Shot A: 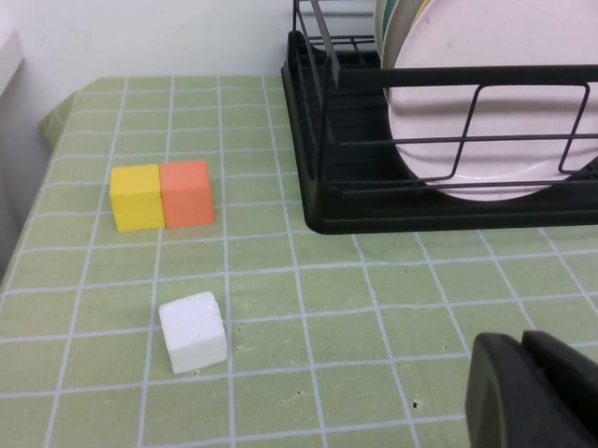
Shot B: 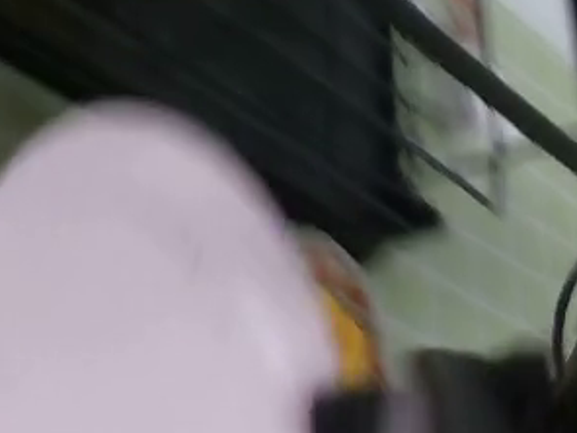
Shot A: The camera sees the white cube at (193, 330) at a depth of 33 cm.
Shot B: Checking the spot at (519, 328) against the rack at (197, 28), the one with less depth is the rack at (197, 28).
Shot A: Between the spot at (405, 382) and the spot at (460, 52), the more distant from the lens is the spot at (460, 52).
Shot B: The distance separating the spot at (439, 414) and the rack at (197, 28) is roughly 43 cm.
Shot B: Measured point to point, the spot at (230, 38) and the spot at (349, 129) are 10 cm apart.
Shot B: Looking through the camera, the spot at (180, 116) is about 49 cm away.
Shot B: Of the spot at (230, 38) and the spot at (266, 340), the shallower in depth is the spot at (266, 340).
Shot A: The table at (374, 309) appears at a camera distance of 39 cm.
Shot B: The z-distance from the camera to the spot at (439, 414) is 10 cm.
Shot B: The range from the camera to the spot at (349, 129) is 60 cm.
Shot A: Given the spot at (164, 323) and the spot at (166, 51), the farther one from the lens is the spot at (166, 51).
